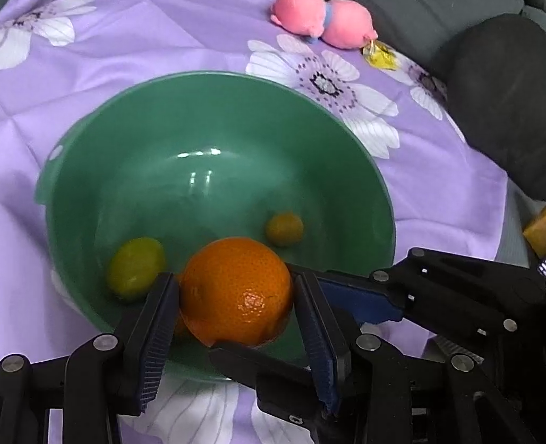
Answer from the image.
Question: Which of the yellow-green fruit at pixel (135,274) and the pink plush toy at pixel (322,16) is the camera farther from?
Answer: the pink plush toy

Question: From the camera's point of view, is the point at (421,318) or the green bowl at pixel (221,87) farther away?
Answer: the green bowl at pixel (221,87)

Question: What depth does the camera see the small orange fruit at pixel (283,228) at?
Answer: around 23.7 centimetres

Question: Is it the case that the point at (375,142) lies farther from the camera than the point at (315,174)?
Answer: yes

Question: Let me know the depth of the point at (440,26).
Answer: around 49.5 centimetres

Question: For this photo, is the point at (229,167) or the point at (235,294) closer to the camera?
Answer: the point at (235,294)

